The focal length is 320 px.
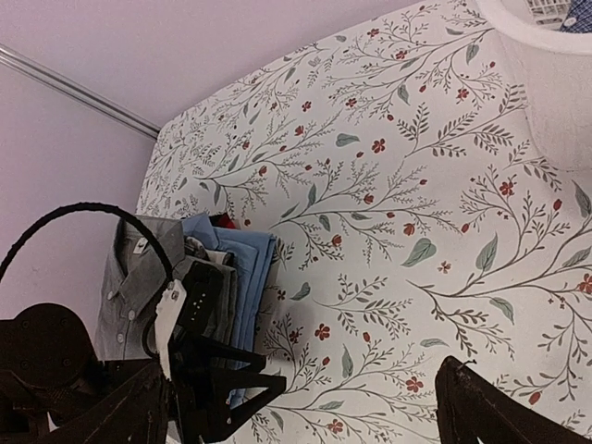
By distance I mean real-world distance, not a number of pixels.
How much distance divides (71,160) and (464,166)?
0.790 m

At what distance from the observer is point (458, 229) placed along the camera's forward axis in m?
0.245

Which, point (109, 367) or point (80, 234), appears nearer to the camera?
point (109, 367)

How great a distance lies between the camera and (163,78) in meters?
0.596

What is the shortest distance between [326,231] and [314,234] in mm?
15

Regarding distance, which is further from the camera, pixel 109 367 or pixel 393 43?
pixel 393 43

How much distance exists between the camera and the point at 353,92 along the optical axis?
369 mm

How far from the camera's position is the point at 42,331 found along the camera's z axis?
136 millimetres

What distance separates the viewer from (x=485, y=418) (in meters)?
0.061

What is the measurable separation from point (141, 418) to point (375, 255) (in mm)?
246

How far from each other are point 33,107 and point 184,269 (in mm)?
689

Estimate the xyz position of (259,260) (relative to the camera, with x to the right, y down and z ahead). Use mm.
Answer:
(-42, 44, 342)

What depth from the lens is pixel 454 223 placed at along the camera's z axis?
0.817 feet

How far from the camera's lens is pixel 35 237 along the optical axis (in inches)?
21.04

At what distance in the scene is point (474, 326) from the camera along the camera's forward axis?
0.213 m

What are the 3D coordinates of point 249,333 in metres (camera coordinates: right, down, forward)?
(-0.053, 0.124, 0.328)

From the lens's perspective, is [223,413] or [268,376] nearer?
[223,413]
